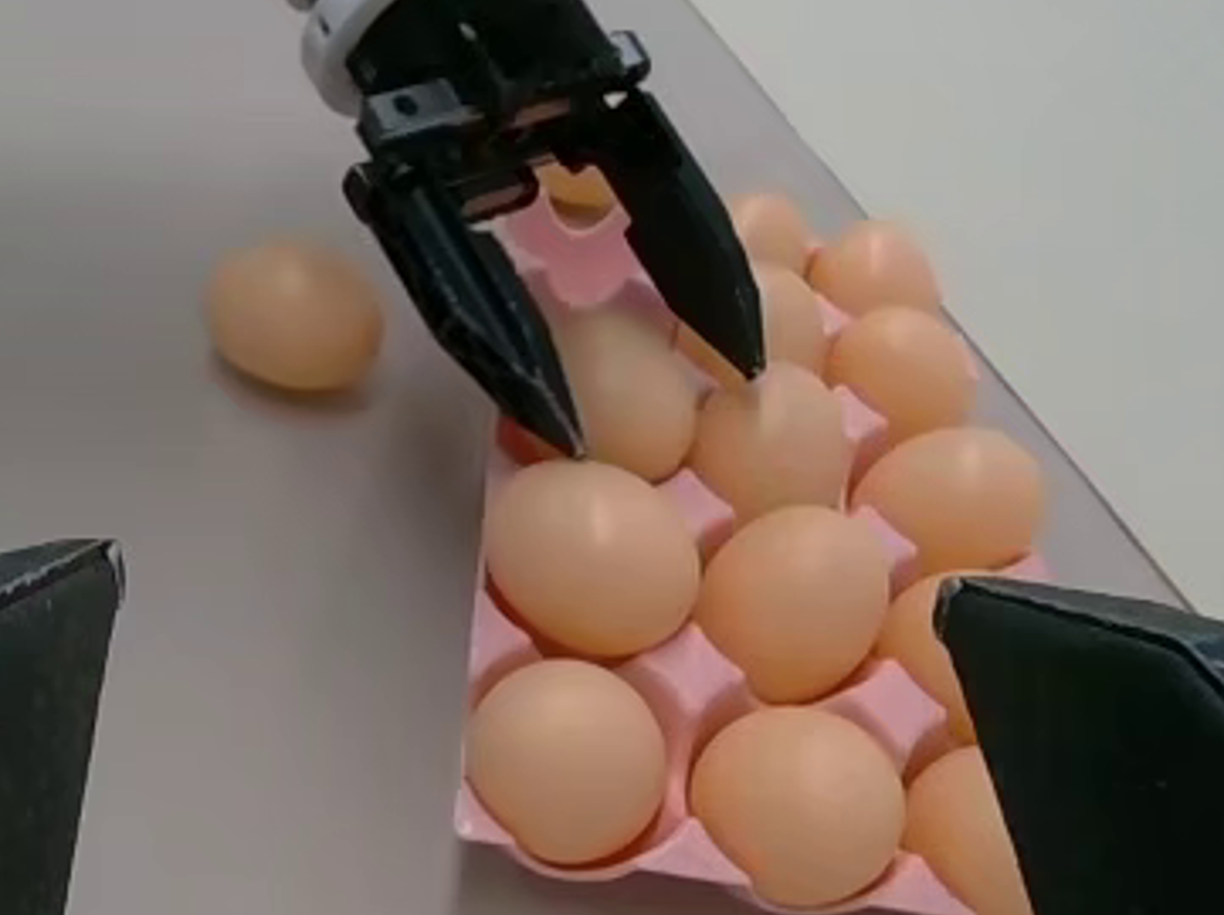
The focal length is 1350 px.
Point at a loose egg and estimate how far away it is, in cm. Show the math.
Location: (289, 313)
Endpoints: (205, 296), (382, 340)
Size in pixels = √((382 − 205)² + (340 − 296)²) = 182 px
True size ≈ 4.8 cm
Distance from the camera = focal length × true size / size in pixels = 1350 × 4.8 / 182 = 35.6 cm
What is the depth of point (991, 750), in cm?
9.6
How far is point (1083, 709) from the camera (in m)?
0.08
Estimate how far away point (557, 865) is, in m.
0.26
